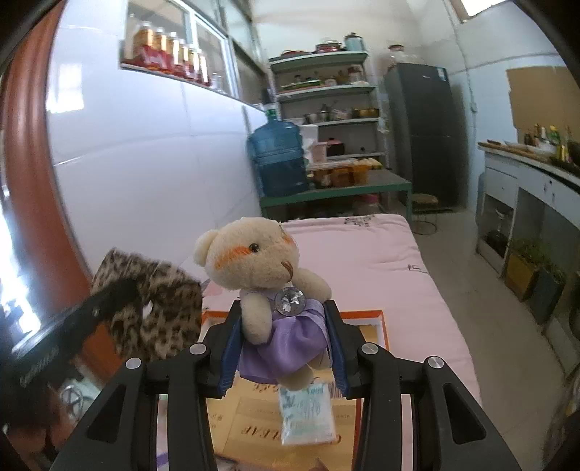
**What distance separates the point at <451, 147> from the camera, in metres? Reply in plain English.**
Looking through the camera, the point at <451, 147> is about 1.542 metres away.

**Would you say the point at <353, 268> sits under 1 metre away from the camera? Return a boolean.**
True

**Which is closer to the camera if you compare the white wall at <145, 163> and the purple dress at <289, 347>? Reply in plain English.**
The nearer to the camera, of the white wall at <145, 163> and the purple dress at <289, 347>, is the purple dress.

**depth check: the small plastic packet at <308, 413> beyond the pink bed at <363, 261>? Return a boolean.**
False

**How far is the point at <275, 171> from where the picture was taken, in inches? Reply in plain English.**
Measured from the camera, the point at <275, 171> is 45.2 inches away.

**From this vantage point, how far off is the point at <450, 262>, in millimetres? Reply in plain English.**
The camera sees the point at <450, 262> at a depth of 1182 millimetres.

